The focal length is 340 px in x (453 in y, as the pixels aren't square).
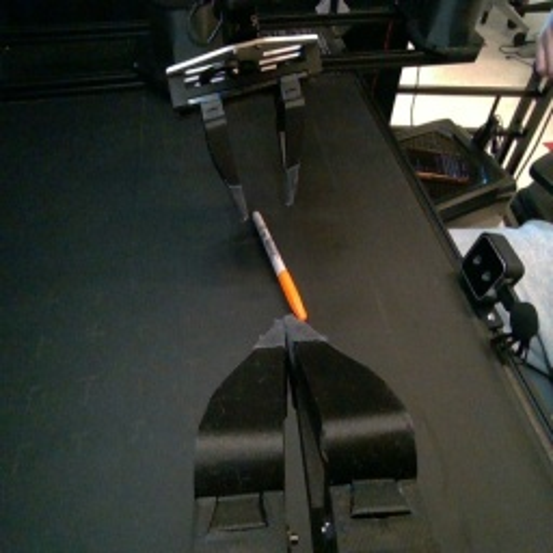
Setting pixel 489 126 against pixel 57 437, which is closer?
pixel 57 437

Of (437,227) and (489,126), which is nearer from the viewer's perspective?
(437,227)

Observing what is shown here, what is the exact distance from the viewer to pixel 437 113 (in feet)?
6.31

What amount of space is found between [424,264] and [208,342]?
0.28 metres

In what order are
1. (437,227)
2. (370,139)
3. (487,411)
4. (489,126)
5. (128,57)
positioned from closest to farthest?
(487,411)
(437,227)
(370,139)
(128,57)
(489,126)

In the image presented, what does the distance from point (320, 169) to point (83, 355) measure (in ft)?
1.21

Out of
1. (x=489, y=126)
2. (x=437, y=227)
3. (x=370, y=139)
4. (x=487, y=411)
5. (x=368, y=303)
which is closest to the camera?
(x=487, y=411)

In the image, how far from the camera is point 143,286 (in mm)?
394

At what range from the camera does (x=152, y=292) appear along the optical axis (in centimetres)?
38.9

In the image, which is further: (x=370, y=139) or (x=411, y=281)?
(x=370, y=139)

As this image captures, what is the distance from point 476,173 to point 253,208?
648 mm

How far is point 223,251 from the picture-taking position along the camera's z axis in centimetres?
42.6

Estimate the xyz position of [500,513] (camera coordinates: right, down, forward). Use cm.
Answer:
(19.5, 15.1, 29.1)

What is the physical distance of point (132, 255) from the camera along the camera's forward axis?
1.365 ft

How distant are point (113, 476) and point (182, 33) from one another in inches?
20.87

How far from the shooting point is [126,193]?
0.47 meters

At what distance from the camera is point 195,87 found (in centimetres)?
32.4

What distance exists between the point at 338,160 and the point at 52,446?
45.4cm

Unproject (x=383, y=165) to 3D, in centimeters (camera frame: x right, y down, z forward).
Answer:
(16.9, -13.6, 53.2)

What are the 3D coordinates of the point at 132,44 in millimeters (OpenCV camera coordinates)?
(-302, -373, 704)

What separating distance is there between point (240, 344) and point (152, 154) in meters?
0.30

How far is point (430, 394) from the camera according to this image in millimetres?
343

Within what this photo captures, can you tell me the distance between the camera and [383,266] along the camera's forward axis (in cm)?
42.6
